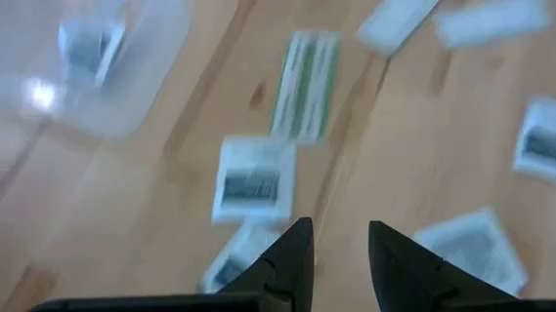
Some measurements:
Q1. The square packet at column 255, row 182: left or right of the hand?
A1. Left.

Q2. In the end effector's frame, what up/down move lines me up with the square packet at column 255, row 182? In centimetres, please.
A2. Down by 2 cm.

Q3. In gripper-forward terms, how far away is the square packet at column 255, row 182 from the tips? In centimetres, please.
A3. 10 cm.

